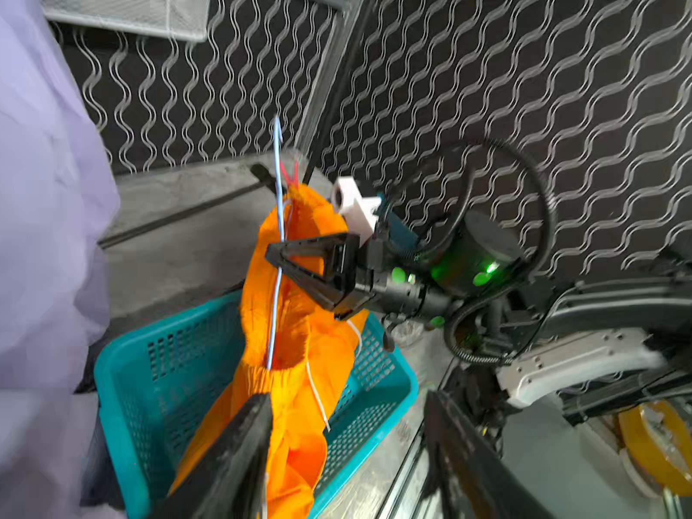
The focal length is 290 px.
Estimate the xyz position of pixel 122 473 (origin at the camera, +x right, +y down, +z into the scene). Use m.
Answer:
(-0.197, 0.176, 0.268)

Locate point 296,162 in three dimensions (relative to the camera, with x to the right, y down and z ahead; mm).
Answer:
(-154, -290, 913)

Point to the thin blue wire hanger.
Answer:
(280, 210)

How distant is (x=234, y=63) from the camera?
625 millimetres

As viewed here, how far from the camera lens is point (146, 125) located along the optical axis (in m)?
0.58

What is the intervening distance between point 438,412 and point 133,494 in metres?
0.31

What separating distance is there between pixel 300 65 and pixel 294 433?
2.590 feet

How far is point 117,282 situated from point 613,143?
2.876 feet

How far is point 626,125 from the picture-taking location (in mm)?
487

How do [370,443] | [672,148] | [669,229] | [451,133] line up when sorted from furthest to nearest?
[451,133] → [669,229] → [672,148] → [370,443]

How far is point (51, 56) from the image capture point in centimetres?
19.4

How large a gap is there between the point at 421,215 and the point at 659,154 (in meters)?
0.47

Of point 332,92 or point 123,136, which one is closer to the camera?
point 123,136

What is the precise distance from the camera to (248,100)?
715 mm

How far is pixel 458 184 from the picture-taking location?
2.336ft

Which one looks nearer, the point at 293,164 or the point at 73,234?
the point at 73,234

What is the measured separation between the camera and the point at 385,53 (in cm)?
71.3

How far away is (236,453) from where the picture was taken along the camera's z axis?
2.82 inches
